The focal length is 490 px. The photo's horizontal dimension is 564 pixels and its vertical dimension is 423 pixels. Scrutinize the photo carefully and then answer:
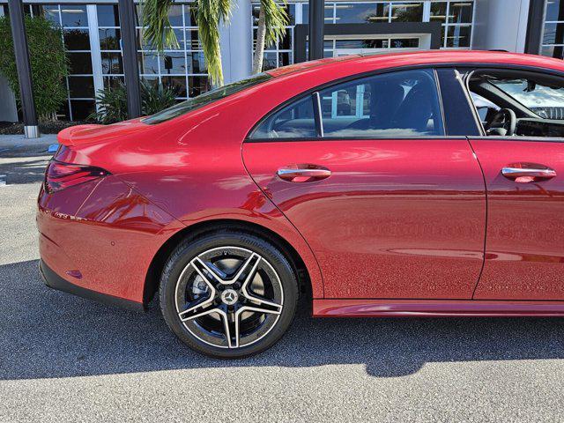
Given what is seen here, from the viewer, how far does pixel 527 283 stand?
105 inches

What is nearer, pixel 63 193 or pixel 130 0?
pixel 63 193

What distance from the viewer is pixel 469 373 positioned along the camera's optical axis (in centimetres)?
263

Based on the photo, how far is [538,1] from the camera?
945 centimetres

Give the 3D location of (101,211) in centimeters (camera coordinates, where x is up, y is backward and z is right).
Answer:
(0, -265, -98)

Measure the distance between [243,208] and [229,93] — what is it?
772 millimetres

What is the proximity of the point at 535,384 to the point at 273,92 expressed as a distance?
2076 millimetres

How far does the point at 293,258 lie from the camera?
8.97 feet

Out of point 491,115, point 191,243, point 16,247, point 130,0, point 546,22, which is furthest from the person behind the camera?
point 546,22

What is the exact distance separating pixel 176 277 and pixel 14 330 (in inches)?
50.8

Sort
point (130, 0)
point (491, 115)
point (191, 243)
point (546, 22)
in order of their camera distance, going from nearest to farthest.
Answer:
point (191, 243), point (491, 115), point (130, 0), point (546, 22)

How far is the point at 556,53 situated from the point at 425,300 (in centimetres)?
1773

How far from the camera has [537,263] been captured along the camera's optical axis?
8.69 feet

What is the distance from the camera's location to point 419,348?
114 inches

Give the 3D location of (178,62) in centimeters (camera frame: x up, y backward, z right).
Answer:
(538, -1758, -373)

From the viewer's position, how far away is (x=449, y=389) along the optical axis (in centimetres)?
249

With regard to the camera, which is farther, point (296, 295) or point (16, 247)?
point (16, 247)

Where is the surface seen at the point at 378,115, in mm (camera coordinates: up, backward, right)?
(536, -2734, 541)

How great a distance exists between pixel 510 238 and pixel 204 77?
53.5 feet

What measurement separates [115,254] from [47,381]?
2.46 ft

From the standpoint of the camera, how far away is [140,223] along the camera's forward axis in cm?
262

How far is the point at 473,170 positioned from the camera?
101 inches

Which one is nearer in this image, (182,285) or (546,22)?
(182,285)
